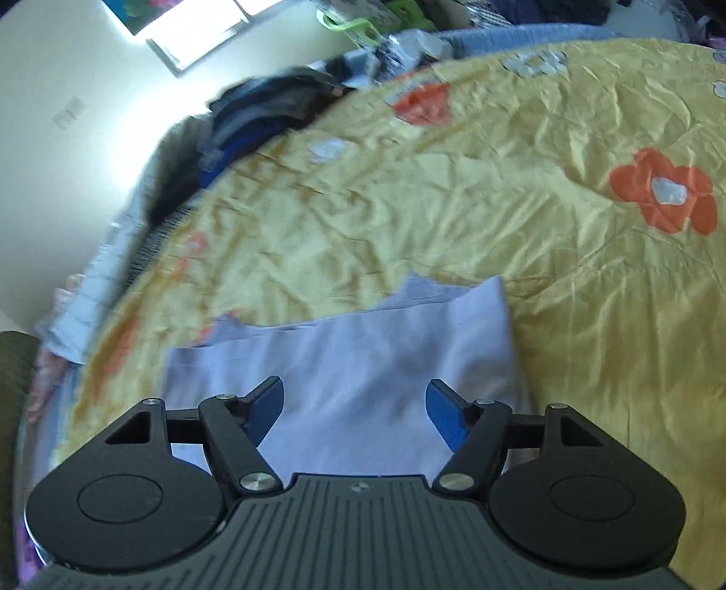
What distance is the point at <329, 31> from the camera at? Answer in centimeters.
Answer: about 165.7 cm
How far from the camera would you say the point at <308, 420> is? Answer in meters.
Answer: about 0.202 m
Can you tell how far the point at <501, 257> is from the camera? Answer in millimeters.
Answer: about 204 mm
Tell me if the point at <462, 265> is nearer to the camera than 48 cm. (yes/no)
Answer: yes
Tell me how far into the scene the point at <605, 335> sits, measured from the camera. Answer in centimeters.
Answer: about 14.3 cm
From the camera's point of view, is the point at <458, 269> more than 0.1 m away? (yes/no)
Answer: yes
